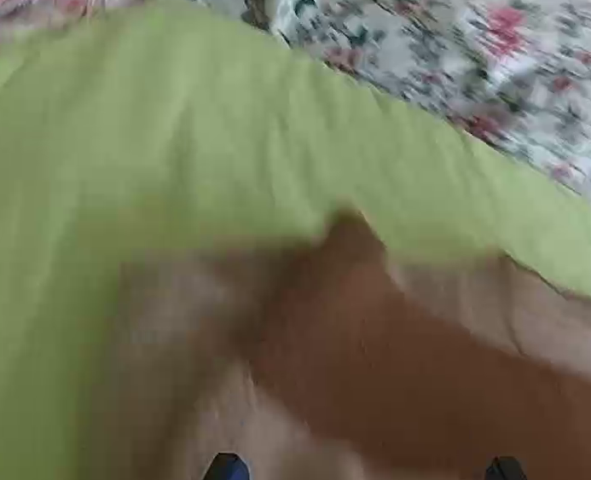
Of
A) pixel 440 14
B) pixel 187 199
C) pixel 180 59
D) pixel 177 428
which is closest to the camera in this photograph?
pixel 177 428

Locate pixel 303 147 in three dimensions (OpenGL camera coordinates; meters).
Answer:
(0.003, 0.051, -0.287)

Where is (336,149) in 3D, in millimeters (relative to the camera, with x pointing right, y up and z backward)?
(22, 52, -299)

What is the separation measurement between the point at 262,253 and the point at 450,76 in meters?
0.25

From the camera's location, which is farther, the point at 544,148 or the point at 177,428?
the point at 544,148

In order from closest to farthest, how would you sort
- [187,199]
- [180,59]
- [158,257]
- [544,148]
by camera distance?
[158,257], [187,199], [180,59], [544,148]

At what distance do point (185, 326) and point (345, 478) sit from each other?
76 mm

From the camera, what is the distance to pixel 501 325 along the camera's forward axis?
252mm

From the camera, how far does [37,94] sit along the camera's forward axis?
234mm

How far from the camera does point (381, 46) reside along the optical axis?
0.36 m

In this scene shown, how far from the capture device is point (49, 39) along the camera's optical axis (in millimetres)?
260

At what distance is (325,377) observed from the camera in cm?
18.1

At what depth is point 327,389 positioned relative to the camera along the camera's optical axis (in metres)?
0.18

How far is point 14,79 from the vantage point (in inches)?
9.22

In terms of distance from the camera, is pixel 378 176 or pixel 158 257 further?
pixel 378 176

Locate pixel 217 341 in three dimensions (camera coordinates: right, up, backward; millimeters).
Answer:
(-27, -34, -175)

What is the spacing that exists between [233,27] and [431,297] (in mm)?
222

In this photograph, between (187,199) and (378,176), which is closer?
(187,199)

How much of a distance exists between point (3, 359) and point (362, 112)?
0.843ft

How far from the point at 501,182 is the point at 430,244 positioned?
11.1 centimetres

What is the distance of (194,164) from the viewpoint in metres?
0.25

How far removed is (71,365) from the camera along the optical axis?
0.541 feet

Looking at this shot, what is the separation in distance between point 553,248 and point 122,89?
0.29 m
